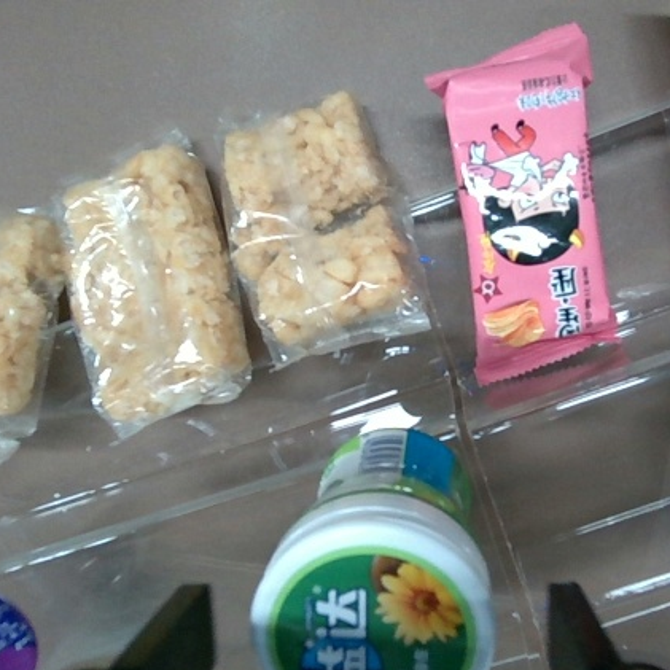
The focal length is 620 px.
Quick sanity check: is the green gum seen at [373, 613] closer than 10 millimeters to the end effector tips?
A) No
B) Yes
A
